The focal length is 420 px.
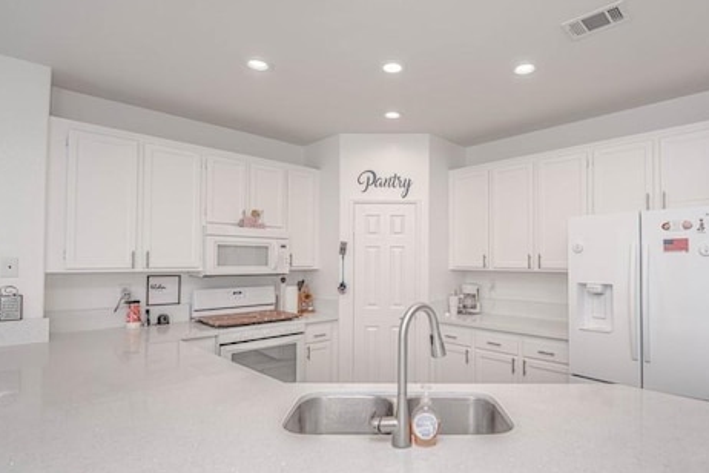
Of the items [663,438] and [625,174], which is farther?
[625,174]

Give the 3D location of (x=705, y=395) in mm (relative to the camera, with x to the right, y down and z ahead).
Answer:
(1896, 858, 2044)

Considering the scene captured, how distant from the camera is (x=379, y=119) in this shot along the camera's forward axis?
3472mm

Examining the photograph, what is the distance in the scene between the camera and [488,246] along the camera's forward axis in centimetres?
363

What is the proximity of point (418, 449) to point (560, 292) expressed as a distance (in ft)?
9.27

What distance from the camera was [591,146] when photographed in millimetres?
3010

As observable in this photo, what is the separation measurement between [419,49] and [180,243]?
218 centimetres

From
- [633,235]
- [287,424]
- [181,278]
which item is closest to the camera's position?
[287,424]

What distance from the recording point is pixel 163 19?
85.9 inches

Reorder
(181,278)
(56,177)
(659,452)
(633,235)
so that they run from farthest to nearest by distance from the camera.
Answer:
(181,278) → (56,177) → (633,235) → (659,452)

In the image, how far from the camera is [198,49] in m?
2.47

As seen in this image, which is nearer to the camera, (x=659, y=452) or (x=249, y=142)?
(x=659, y=452)

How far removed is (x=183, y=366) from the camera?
6.71 feet

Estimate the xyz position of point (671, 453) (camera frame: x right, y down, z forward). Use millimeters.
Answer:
(819, 561, 980)

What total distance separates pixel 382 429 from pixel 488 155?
341 centimetres

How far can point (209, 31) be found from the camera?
2271mm

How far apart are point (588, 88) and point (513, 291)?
72.9 inches

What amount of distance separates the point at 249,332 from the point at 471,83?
2.37 meters

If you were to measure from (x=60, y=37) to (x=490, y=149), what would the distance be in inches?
130

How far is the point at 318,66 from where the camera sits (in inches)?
103

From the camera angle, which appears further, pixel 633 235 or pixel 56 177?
pixel 56 177

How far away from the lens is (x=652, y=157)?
8.82ft

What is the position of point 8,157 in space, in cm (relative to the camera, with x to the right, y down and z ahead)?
(-193, -44, 262)
